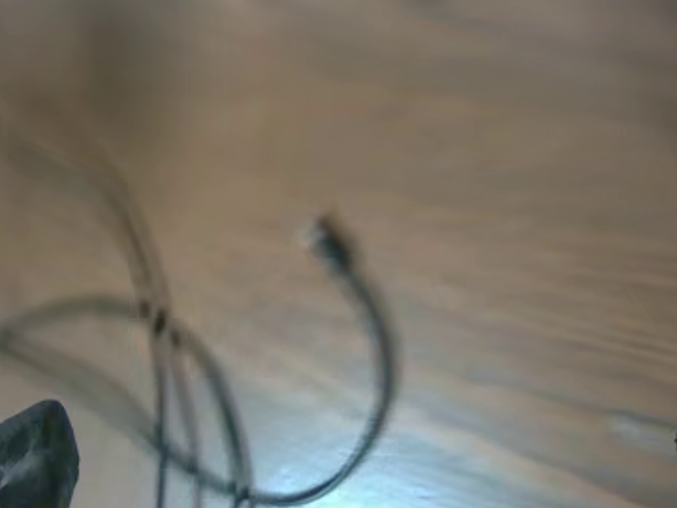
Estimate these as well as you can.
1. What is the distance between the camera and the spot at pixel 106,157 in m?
Approximately 0.414 metres.
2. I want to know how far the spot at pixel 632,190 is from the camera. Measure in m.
Approximately 0.296 metres.
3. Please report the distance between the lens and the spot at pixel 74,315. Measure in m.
Approximately 0.406 metres.
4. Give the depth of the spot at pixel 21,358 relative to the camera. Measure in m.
Approximately 0.418 metres.
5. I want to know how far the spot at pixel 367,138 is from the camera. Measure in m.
Approximately 0.349 metres.
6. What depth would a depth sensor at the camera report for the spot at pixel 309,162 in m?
Approximately 0.361 metres.
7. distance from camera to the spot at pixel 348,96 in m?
Approximately 0.357 metres.
